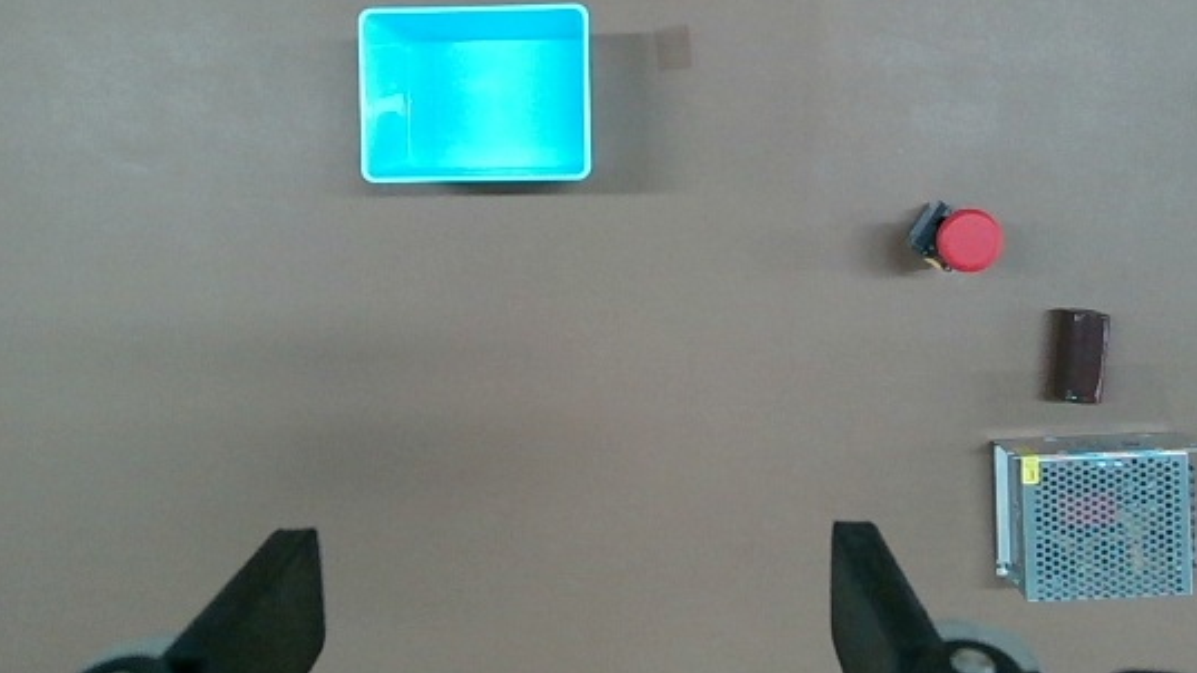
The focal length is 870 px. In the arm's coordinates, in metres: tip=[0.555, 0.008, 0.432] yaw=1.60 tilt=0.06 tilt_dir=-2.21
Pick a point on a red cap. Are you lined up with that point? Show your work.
Red cap: pixel (968, 237)
Going straight down, the gripper lands at: (653, 277)
Error right in the image ≈ 0.193 m
Error up in the image ≈ 0.030 m
Image right, in the arm's axes = (cos(yaw), sin(yaw)) = (cos(1.60), sin(1.60)) = (-0.029, 1.000)
Image up, in the arm's axes = (-sin(yaw), cos(yaw)) = (-1.000, -0.029)
Move = error right · image right + error up · image up = 0.193 · (-0.029, 1.000) + 0.030 · (-1.000, -0.029) = (-0.036, 0.192) m
Target = tip + move = (0.555, 0.008) + (-0.036, 0.192) = (0.519, 0.200) m
Length of the move = √((-0.036)² + 0.192²) = 0.195 m
Lined up (within 0.02 m)? 0.195 ≥ 0.02, so no
